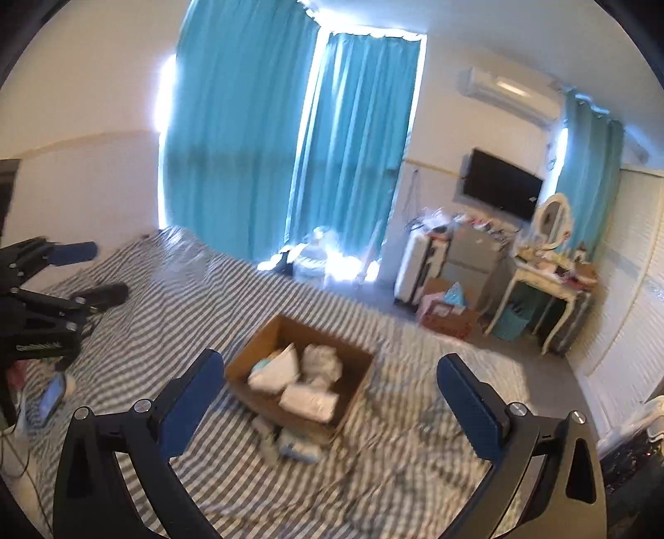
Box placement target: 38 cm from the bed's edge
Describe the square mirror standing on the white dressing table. The mirror on the dressing table is oval rather than square, and it has a white frame.
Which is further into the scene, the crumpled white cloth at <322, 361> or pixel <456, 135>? Looking at the crumpled white cloth at <322, 361> and pixel <456, 135>, the one further back is pixel <456, 135>.
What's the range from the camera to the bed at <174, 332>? From the lens, the bed at <174, 332> is about 0.523m away.
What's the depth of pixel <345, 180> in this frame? Pixel <345, 180> is at a depth of 2.258m.
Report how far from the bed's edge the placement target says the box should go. The box should go 38 cm from the bed's edge.
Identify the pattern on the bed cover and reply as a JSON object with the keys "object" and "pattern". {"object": "bed cover", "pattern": "checked"}
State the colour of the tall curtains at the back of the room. The tall curtains are teal blue.
